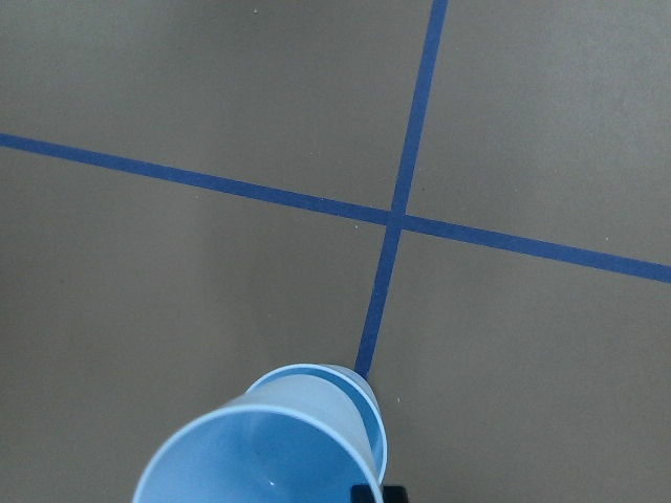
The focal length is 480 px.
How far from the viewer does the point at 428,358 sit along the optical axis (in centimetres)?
30.8

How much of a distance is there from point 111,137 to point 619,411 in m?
0.388

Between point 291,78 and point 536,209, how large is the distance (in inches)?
7.44

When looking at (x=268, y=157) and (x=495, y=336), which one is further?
(x=268, y=157)

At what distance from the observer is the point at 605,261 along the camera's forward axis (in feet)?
0.981

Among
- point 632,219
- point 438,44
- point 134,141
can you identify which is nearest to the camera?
point 632,219

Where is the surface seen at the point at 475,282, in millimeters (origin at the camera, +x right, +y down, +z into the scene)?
(89, 21, 309)

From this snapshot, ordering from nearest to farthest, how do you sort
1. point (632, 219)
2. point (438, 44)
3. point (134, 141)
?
point (632, 219), point (438, 44), point (134, 141)

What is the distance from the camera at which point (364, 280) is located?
0.320m

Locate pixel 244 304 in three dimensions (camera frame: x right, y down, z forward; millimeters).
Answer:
(-62, 37, 330)

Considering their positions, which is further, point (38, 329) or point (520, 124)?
point (38, 329)

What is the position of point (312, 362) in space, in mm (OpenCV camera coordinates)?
(-15, 74, 318)

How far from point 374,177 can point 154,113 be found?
0.559 ft

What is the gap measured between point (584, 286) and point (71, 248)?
352 millimetres

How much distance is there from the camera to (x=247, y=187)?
1.111 feet

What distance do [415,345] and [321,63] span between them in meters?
0.205

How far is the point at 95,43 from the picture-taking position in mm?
370

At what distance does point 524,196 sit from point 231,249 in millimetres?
198

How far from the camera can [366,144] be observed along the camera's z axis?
330mm

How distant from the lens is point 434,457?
0.987 ft

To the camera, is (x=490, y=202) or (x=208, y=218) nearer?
(x=490, y=202)

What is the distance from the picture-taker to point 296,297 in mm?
325

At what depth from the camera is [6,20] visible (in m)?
0.385
